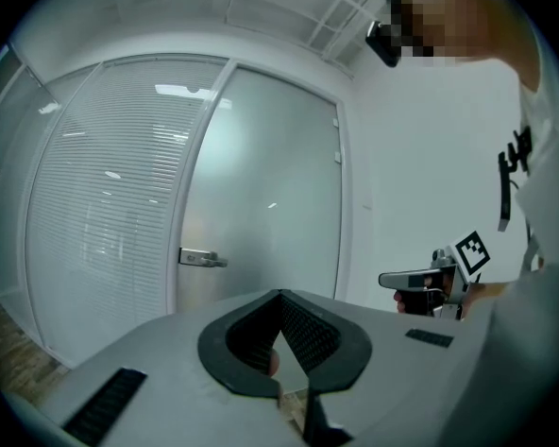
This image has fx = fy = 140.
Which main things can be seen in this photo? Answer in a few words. Frosted glass door, blinds, white wall, person, grippers
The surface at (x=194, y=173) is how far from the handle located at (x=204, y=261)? 15.7 inches
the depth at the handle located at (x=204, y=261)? 22.3 inches
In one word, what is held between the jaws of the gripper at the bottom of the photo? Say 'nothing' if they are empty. Nothing
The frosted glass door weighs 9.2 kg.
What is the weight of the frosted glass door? 9.2 kg
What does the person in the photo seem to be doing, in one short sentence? The person is operating hand-held grippers near a closed door.
